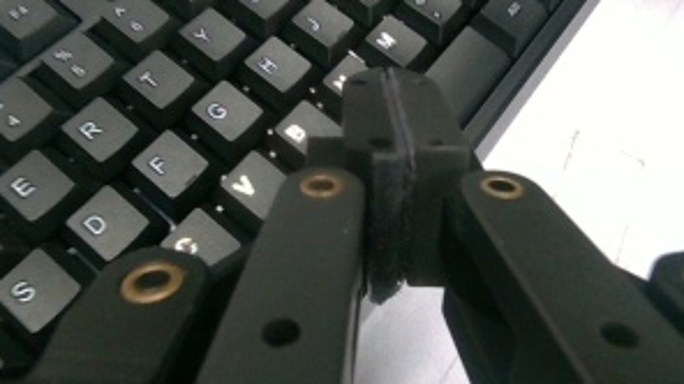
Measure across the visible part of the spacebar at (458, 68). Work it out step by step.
Actual size ≈ 1.8 cm
Endpoints: (441, 54), (489, 94)
Size in the image = √((489 - 441)² + (94 - 54)²) = 62 px
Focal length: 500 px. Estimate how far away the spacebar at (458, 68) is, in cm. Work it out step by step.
Distance from the camera = focal length · actual size / size in the image = 500 · 1.8 / 62 = 14.5 cm
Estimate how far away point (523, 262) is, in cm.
6.3
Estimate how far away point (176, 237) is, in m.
0.112
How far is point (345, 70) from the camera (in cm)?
13.6
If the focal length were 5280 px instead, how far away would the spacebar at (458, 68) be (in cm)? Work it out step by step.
Distance from the camera = focal length · actual size / size in the image = 5280 · 1.8 / 62 = 153.3 cm
